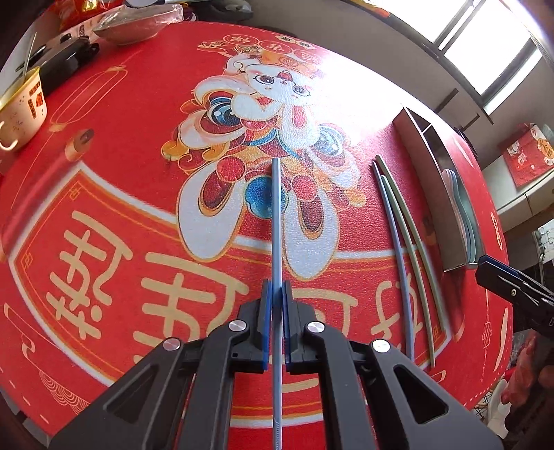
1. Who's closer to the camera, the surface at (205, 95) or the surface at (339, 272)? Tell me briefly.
The surface at (339, 272) is nearer.
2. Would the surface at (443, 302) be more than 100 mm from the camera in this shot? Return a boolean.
true
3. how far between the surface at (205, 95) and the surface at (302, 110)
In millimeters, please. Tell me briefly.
They're about 117 mm apart.
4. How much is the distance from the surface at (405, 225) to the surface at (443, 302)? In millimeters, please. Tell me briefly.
About 109 mm.
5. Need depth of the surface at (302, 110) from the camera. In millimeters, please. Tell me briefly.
Its depth is about 229 mm.
